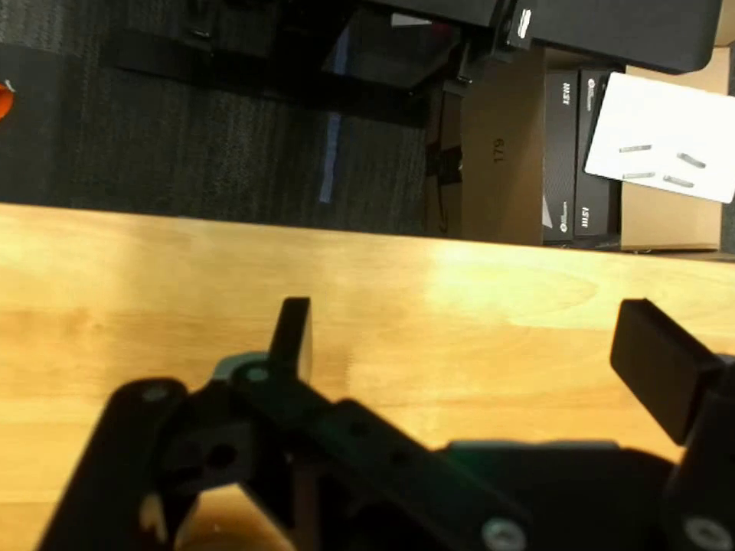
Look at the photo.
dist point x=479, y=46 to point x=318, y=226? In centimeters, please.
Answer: approximately 83.1 centimeters
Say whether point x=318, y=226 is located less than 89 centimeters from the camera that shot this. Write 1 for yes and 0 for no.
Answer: 0
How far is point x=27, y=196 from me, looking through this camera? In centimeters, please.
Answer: approximately 113.5 centimeters
